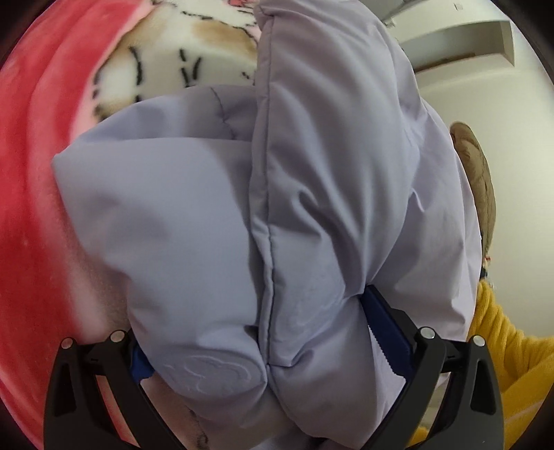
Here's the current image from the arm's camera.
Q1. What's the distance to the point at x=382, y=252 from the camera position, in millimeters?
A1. 90mm

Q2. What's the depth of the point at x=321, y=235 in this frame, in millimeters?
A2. 74mm

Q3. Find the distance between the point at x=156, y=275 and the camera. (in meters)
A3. 0.058m

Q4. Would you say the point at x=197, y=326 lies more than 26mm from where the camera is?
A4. yep

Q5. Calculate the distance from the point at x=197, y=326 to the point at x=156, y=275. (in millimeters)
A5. 21mm

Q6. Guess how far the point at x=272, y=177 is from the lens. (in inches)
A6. 2.6in

